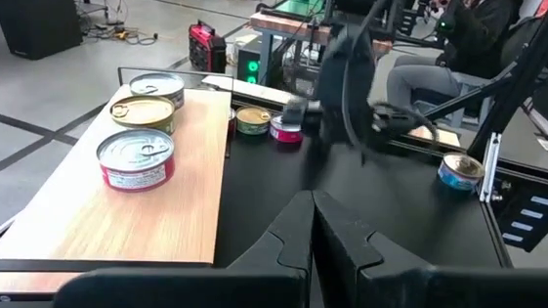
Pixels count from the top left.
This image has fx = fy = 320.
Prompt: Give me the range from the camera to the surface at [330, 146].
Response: 0.768 m

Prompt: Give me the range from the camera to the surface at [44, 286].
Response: 0.273 m

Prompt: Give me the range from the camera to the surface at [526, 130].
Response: 3.120 m

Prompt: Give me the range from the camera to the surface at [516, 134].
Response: 3.033 m

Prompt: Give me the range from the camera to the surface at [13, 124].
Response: 2.193 m

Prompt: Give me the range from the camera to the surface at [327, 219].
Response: 0.082 m

